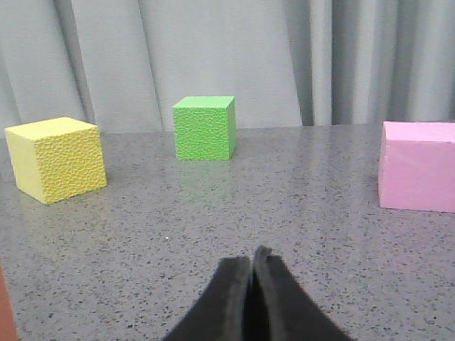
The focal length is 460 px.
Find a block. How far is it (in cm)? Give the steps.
Position in the image: (57, 159)
Endpoints: (13, 168), (102, 151)
Apparent size = √((102 − 13)² + (168 − 151)²) = 91 px
True size ≈ 8.3 cm
Distance = focal length × true size / apparent size = 460 × 8.3 / 91 = 42.0 cm
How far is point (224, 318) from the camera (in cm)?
8.6
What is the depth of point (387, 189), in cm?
37.4
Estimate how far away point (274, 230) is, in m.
0.347
